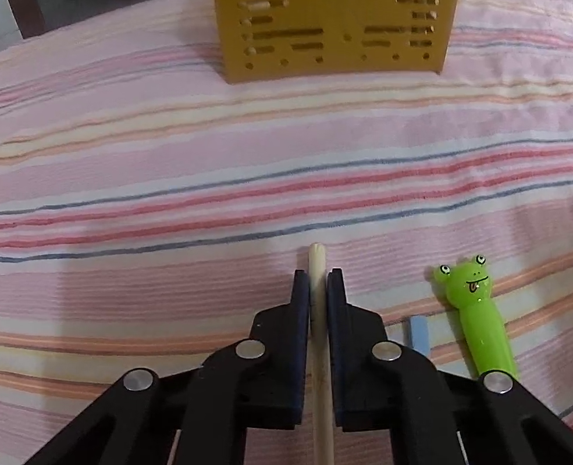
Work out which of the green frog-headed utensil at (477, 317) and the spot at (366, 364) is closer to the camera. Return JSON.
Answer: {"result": "spot at (366, 364)"}
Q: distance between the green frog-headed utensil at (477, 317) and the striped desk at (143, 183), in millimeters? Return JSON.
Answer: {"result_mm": 160}
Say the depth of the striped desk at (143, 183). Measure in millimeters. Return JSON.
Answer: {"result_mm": 169}
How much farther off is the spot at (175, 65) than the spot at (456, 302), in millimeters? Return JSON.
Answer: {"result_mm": 105}
